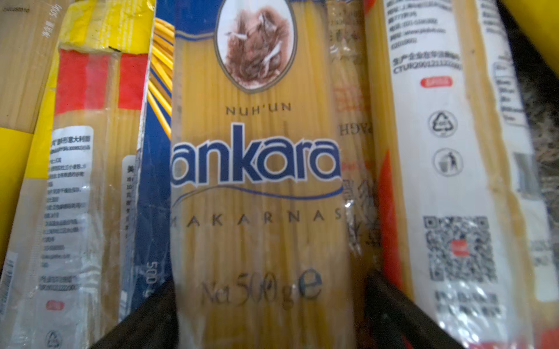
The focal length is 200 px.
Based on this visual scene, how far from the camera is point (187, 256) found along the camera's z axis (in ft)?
0.245

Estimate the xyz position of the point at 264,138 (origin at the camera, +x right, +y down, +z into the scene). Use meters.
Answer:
(-0.004, -0.012, 0.083)

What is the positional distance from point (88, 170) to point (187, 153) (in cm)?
8.7

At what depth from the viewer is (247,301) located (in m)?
0.072

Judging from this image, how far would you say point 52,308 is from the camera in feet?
0.364

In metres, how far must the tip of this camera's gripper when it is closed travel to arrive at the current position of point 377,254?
0.052

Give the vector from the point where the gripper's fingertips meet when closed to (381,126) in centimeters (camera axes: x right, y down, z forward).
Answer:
(5.4, -7.1, 0.3)

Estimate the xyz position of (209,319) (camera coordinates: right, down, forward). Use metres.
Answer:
(-0.023, 0.051, 0.071)

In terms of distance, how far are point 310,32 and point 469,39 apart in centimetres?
7.8

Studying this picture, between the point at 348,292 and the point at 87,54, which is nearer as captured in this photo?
the point at 348,292

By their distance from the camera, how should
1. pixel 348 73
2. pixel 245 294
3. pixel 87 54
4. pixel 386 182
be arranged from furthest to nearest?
pixel 87 54 > pixel 348 73 > pixel 386 182 > pixel 245 294

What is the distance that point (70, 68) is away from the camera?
0.432 ft

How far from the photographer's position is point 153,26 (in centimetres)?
11.7

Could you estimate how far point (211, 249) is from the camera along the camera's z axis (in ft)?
0.245

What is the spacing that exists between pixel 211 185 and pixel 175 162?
0.061 ft

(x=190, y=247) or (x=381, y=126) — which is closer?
(x=190, y=247)

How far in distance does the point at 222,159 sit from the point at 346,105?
0.246 feet

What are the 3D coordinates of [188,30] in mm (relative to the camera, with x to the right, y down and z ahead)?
(-41, -62, 95)

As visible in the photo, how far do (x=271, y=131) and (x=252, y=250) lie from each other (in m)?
0.045

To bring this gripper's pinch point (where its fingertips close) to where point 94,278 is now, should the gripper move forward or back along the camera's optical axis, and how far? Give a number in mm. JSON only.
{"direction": "forward", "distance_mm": 18}

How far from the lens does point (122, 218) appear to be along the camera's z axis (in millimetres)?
118

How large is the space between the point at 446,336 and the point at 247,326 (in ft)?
0.204

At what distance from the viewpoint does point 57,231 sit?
0.118m

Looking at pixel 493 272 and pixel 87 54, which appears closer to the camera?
pixel 493 272

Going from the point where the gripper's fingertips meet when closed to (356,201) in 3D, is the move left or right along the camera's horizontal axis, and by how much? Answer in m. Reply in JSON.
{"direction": "right", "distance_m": 0.043}

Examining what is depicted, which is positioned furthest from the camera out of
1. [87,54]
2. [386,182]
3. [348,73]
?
[87,54]

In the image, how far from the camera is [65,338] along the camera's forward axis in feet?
0.353
